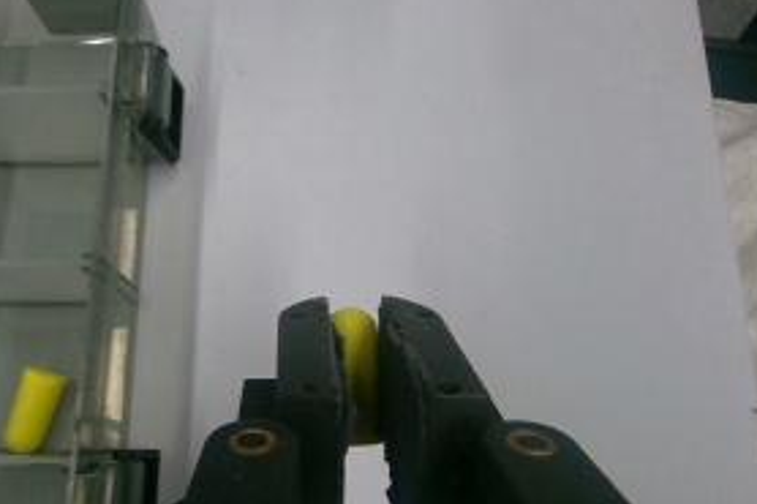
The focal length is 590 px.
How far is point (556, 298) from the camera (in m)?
0.186
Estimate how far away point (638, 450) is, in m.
0.176
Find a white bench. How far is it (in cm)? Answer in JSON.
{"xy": [488, 162], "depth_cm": 19.6}
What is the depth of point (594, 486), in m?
0.061
